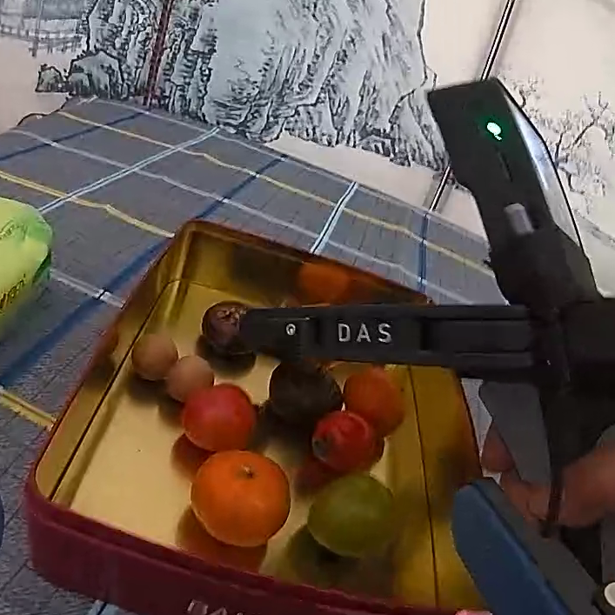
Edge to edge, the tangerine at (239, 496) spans 3.9 centimeters.
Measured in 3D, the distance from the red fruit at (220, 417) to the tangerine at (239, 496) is 4.9 centimeters.
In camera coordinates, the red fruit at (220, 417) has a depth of 23.8 centimeters.
